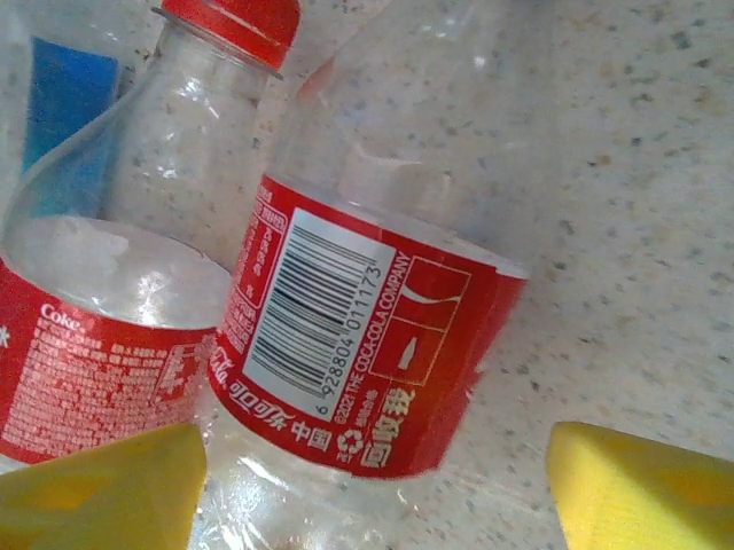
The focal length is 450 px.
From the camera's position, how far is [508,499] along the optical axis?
0.135 metres

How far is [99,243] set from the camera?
4.02 inches

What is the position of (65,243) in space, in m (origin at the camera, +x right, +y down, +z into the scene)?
(-0.069, -0.008, 0.102)

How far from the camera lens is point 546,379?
128 mm

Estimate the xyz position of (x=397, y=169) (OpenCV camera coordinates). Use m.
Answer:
(0.008, -0.033, 0.133)

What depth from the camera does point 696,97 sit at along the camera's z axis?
110 millimetres

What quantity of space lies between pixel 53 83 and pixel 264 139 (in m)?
0.087

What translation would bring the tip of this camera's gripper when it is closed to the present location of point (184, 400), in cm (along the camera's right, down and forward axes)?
(-4.8, -0.4, 2.0)

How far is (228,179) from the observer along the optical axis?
0.491ft

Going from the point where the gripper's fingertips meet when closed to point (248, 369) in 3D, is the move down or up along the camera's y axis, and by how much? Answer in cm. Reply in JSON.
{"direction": "up", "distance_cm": 1.7}

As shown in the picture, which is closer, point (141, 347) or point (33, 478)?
point (33, 478)

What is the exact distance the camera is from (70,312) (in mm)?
96

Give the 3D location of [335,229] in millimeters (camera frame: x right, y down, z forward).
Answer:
(-6, -9, 77)

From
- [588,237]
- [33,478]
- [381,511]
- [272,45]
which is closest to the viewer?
[33,478]

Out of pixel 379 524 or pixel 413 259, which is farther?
pixel 379 524

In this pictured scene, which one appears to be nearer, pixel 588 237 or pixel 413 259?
pixel 413 259

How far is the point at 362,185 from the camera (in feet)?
0.448

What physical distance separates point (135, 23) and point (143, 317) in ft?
0.372

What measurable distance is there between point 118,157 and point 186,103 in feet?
0.111

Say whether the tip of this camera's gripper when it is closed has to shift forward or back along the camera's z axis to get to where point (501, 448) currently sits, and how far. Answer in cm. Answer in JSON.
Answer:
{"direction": "forward", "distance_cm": 4.1}

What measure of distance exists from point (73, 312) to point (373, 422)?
0.069 m

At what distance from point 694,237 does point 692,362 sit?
0.108 feet

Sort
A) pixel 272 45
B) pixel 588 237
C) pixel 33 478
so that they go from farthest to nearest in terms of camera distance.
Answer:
pixel 588 237 > pixel 272 45 > pixel 33 478

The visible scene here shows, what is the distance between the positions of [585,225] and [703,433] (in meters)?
0.064

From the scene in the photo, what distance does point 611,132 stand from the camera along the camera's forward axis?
0.380 feet

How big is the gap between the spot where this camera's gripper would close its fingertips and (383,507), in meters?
0.067

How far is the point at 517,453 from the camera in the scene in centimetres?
13.3
